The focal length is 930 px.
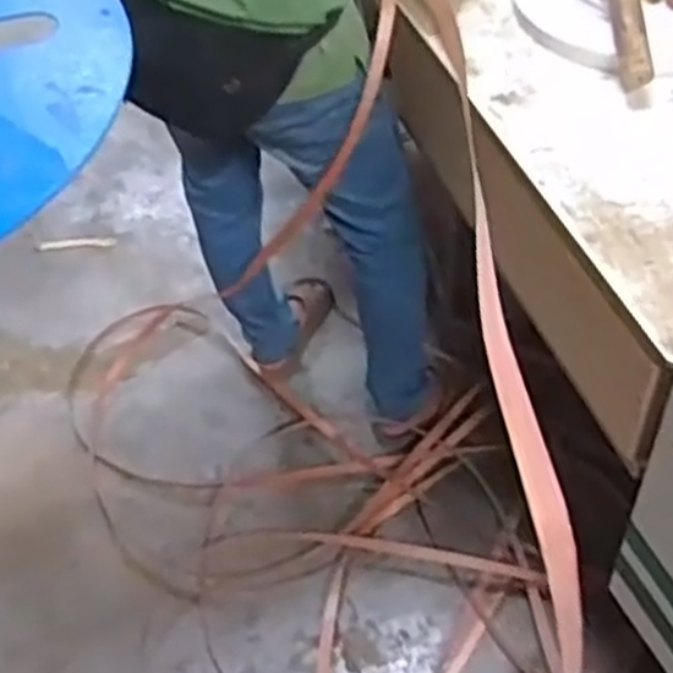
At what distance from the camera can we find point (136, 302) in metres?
2.18

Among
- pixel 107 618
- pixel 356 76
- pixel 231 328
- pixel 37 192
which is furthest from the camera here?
pixel 231 328

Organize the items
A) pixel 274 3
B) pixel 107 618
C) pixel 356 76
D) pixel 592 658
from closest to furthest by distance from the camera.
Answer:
pixel 274 3 < pixel 356 76 < pixel 592 658 < pixel 107 618

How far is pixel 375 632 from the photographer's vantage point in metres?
1.53

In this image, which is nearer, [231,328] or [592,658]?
[592,658]

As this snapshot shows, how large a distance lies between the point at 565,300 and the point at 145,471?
104.3 centimetres

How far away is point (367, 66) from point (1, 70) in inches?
19.40

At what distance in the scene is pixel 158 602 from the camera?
1574mm

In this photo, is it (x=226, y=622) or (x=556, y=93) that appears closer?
(x=556, y=93)

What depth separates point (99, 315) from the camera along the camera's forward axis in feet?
7.07

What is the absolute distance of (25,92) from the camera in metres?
0.95

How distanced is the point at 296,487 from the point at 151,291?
2.459ft

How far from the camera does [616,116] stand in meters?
1.10

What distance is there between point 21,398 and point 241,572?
2.064 ft

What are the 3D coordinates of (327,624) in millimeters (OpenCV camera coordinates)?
(-14, 470, 1502)

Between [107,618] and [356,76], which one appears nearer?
[356,76]

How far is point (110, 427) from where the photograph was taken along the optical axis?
5.975 ft

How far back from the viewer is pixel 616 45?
3.759ft

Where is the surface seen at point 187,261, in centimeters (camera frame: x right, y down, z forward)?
(-35.2, -17.7, 226.4)

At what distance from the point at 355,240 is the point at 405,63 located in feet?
1.08

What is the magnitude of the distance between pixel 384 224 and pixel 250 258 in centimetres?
27.2

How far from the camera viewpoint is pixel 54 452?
71.95 inches

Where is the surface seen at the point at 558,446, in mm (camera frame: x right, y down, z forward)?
(405, 200, 1670)
